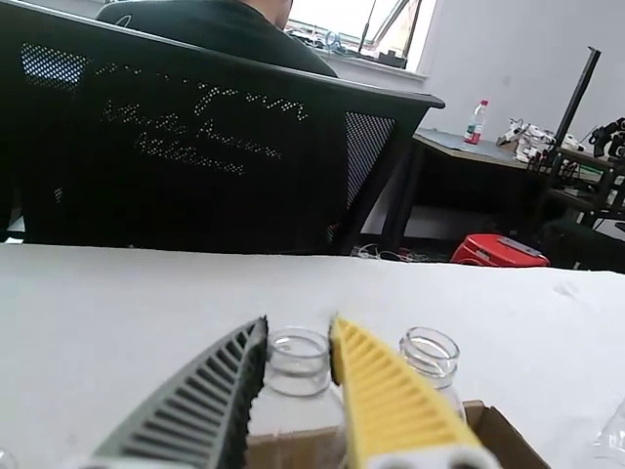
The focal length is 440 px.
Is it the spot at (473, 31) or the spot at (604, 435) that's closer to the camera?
the spot at (604, 435)

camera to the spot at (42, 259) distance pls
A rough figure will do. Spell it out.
thirty-seven centimetres

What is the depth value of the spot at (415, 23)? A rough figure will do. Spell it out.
two hundred two centimetres

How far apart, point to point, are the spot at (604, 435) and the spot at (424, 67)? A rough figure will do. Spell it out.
one hundred ninety-nine centimetres

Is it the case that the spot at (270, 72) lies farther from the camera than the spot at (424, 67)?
no

